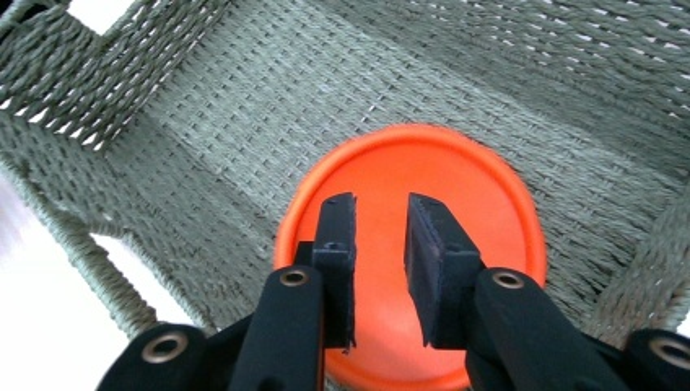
If you measured straight from the point at <633, 171> to the point at <300, 113> with a ruler, what would you get?
They're about 22.8 centimetres apart.
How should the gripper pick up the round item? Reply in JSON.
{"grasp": "pinch the raised rim", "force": "gentle", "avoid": "snagging the woven surface"}
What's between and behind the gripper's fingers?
It's a round orange disc with a raised rim, like a frisbee.
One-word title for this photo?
Grasping
What's the z-distance of the point at <633, 171> from the camera?
About 21.0 centimetres.
